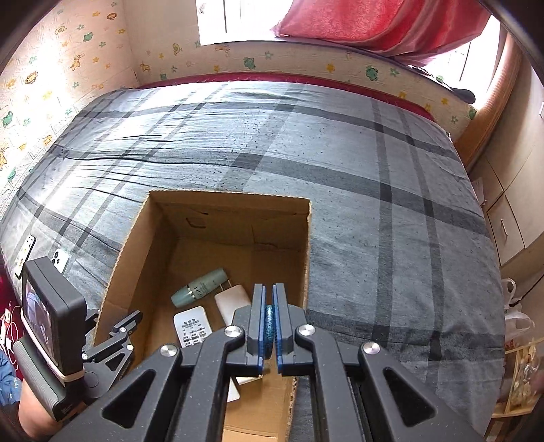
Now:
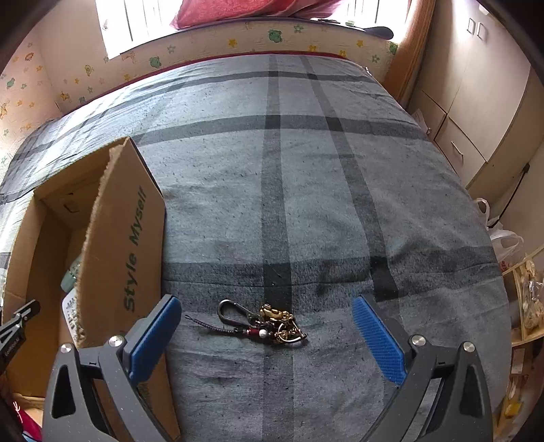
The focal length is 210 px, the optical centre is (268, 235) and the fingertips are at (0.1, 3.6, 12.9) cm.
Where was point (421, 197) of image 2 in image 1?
[472, 290]
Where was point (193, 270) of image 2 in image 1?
[326, 319]
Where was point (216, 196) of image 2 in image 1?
[346, 259]
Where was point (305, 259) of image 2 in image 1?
[399, 326]
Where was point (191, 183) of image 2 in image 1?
[325, 239]
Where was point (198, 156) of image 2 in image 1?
[326, 210]
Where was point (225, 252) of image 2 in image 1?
[351, 310]
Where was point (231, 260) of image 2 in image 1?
[354, 317]
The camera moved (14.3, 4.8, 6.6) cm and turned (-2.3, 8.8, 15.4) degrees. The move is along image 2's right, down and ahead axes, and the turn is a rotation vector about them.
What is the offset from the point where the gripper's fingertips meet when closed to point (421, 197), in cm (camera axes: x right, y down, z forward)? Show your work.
Match in image 1: (472, 290)
Lens distortion: too large to triangulate
Depth by eye ≈ 24.4 cm
Right of the camera ≈ 22.5 cm
Down from the camera ≈ -5.6 cm
Offset = (right, down, depth) − fingertips = (22.5, -5.6, 24.4) − (0.1, 3.6, 12.9) = (22.4, -9.2, 11.5) cm
Between the fingers? no
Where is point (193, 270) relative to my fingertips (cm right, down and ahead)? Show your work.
Match in image 1: (326, 319)
Lens distortion: too large to triangulate
Depth by eye ≈ 21.1 cm
Right of the camera ≈ -7.9 cm
Down from the camera ≈ 3.6 cm
Offset = (right, down, depth) − fingertips = (-7.9, 3.6, 21.1) − (0.1, 3.6, 12.9) = (-8.0, 0.0, 8.2) cm
Between the fingers? no
